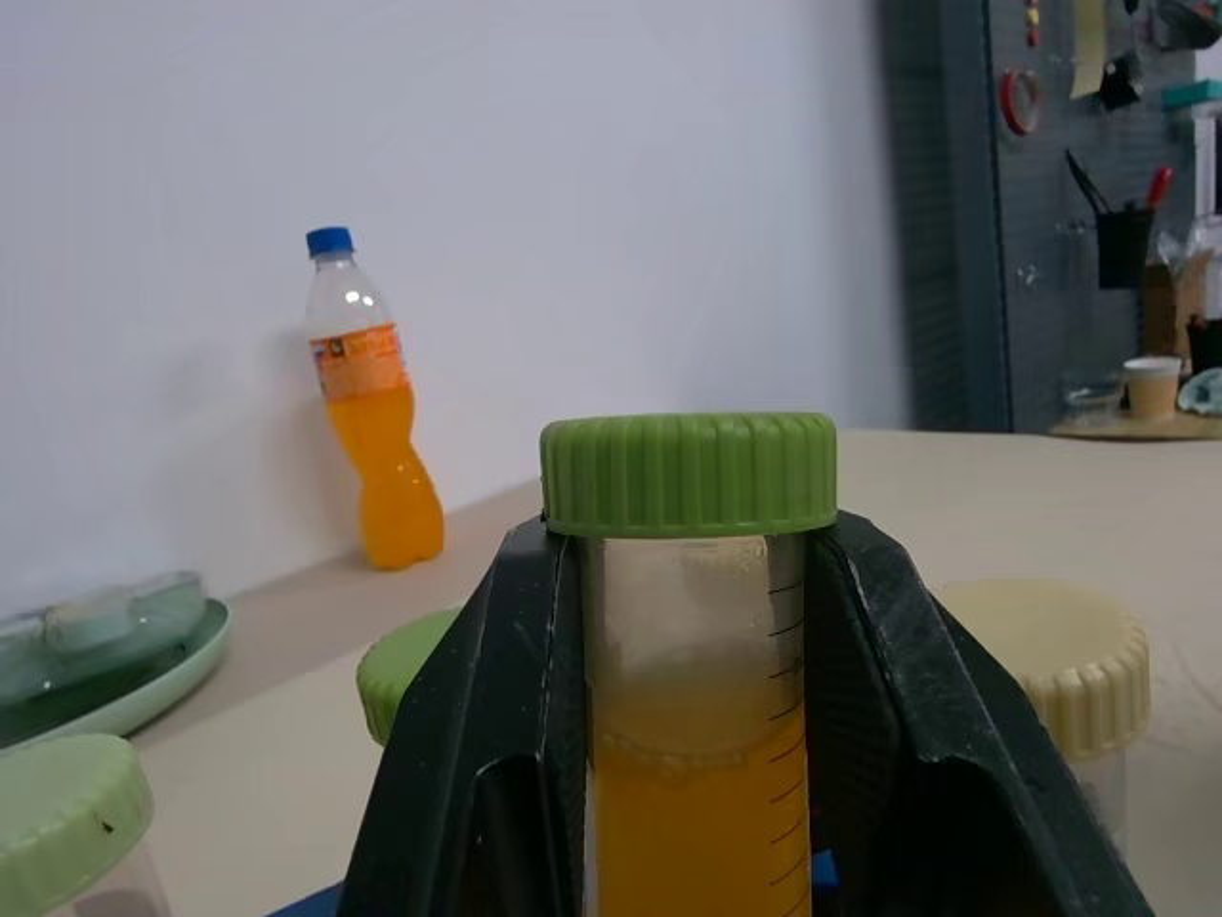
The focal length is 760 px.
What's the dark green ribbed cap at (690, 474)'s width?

Close to 1.2 cm.

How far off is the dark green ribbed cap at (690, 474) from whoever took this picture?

The dark green ribbed cap at (690, 474) sits about 7.4 cm away.

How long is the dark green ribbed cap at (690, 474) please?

Estimated 3.2 cm.

